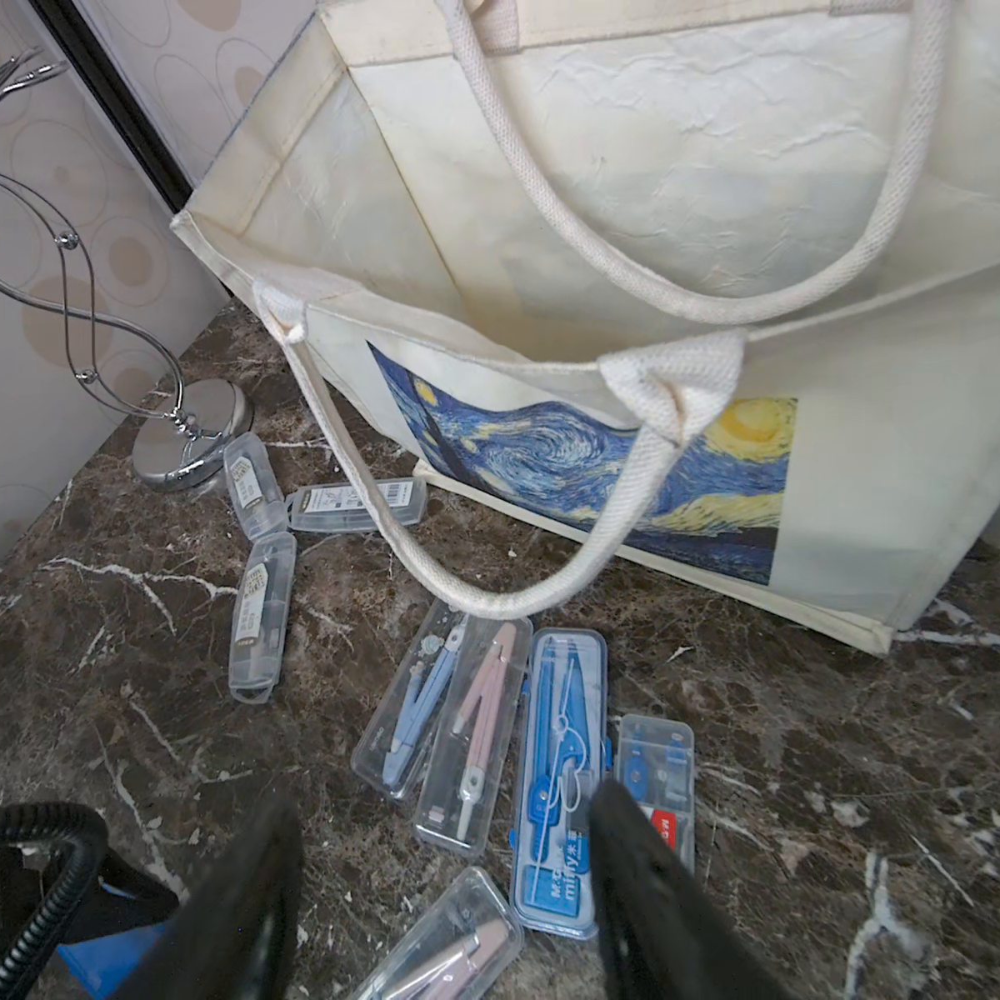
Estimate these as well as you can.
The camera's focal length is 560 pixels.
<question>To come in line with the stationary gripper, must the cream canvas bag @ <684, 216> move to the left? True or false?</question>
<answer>True</answer>
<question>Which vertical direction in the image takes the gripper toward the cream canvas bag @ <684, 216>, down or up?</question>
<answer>Up</answer>
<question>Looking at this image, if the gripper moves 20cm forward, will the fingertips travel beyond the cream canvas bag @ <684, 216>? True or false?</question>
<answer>False</answer>
